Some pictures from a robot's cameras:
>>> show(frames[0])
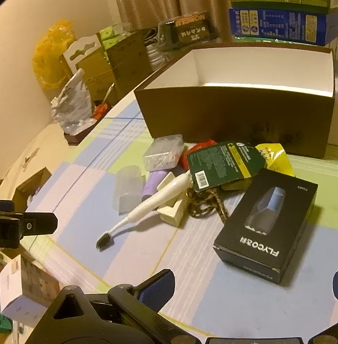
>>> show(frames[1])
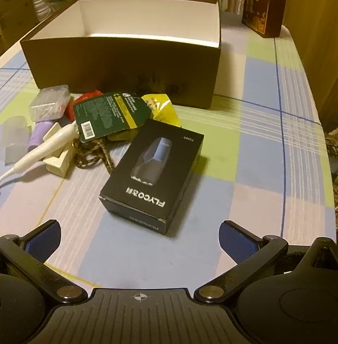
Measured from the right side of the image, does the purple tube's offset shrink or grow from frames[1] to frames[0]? shrink
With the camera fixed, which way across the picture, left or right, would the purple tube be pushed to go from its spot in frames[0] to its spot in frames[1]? left
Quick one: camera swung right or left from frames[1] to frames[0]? left
